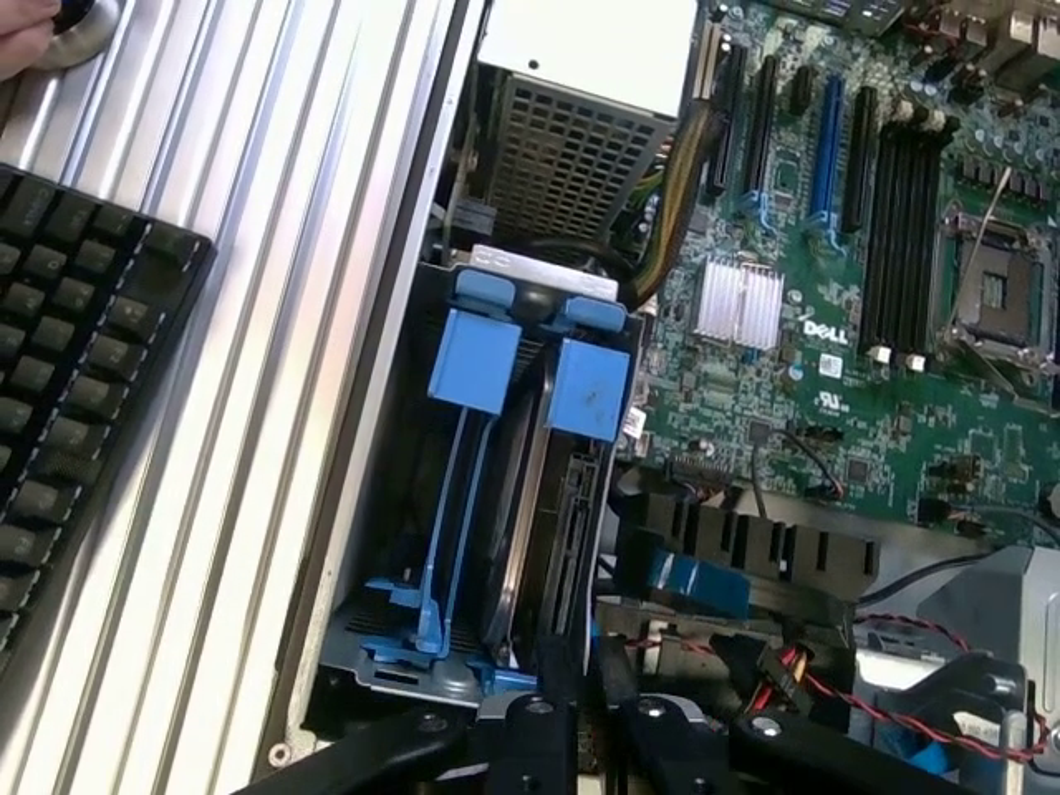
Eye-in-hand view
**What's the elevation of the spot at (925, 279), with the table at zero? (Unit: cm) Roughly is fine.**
3

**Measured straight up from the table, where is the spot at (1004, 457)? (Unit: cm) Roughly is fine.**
3

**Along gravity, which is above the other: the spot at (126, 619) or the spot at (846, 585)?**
spot at (846, 585)

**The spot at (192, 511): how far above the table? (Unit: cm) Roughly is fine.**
0

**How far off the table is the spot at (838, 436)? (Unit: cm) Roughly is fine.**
3

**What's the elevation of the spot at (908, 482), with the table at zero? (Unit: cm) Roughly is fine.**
3

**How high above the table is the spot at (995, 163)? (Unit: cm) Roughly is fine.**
3

